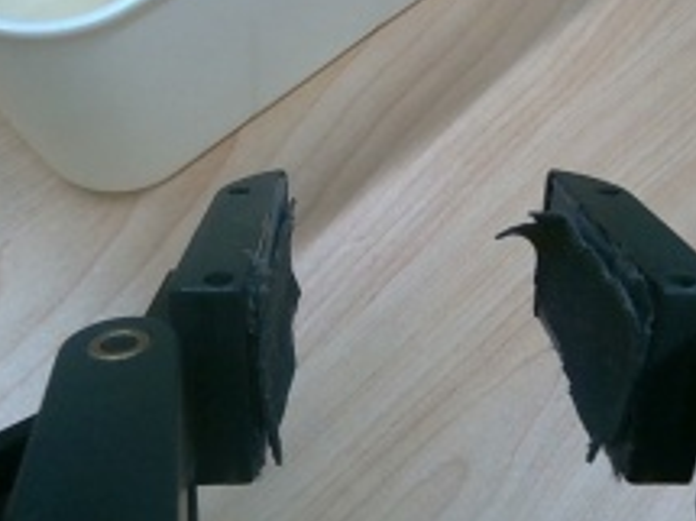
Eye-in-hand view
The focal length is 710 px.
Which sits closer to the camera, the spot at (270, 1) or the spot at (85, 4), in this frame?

the spot at (270, 1)

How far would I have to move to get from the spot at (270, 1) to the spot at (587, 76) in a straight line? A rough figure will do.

12 cm

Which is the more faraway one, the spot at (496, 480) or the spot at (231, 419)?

the spot at (496, 480)

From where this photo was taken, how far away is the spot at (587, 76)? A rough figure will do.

24 cm

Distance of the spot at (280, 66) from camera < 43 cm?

yes

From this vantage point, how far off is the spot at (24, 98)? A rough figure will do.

17 cm

